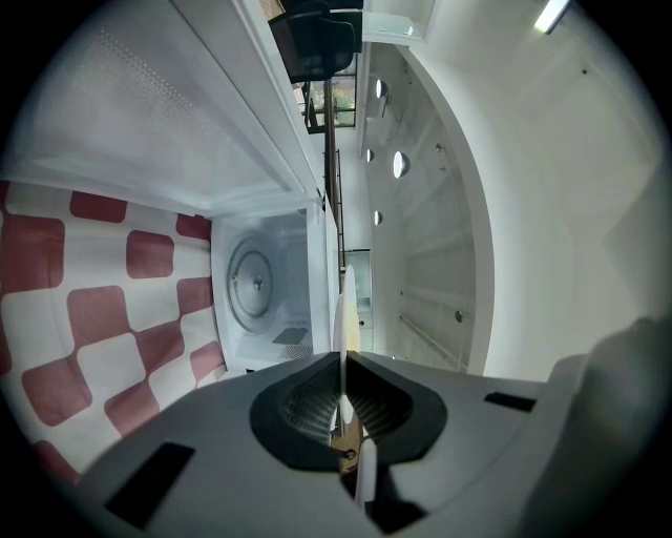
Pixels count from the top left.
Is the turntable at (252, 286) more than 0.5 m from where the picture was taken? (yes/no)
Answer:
No
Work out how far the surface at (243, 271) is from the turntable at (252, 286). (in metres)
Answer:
0.052 m
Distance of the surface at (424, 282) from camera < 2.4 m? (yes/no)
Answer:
No
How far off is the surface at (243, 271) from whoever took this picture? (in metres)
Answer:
0.337 m
